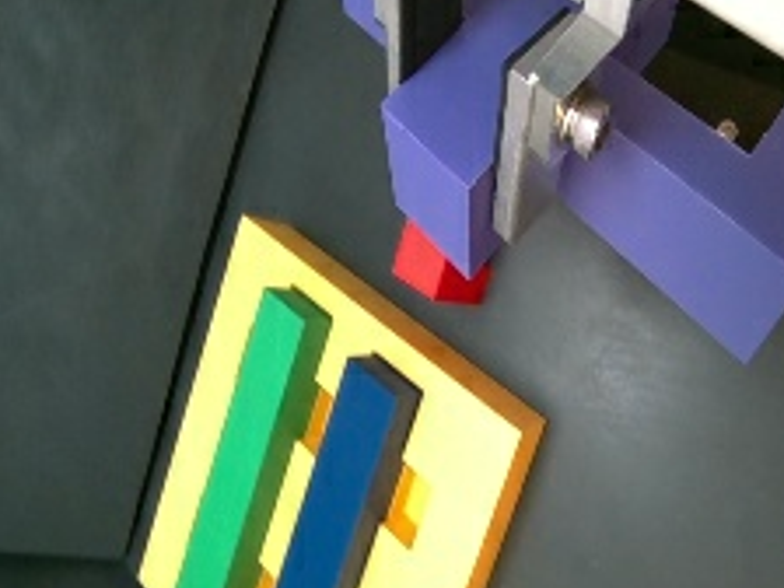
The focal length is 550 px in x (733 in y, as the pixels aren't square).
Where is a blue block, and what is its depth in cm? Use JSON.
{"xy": [358, 467], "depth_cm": 30.6}
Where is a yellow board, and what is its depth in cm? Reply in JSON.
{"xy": [470, 446], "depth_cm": 30.6}
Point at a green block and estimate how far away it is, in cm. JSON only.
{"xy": [274, 393], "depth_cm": 33.6}
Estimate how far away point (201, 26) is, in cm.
43.7
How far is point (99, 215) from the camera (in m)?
0.440
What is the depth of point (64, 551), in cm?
48.3
